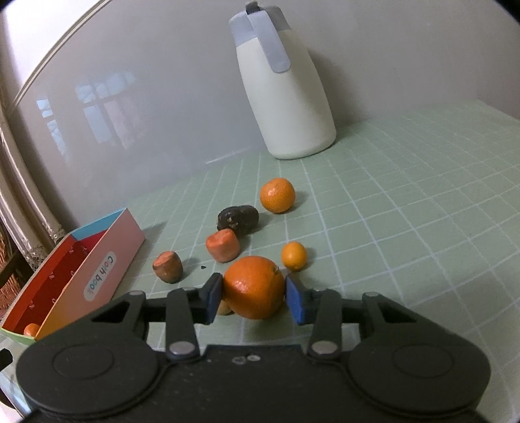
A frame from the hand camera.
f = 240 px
Q1. So if the orange at (253, 288) were to go to where the white thermos jug at (284, 88) is, what's that move in the camera's left/right, up/down and forward/back? Answer in mm.
A1. right by 45; up by 227; forward by 188

Q2. If the fingers spread to 89 mm, is the dark brown fruit at (240, 219) narrow enough for them? Answer yes or no.
A2. Yes.

Q3. To place the white thermos jug at the dark brown fruit at (240, 219), would a person move it down or up in the picture?
A3. down

Q4. Taking the orange at (253, 288) as the reference, is the dark brown fruit at (240, 219) farther or closer from the camera's point of view?
A4. farther

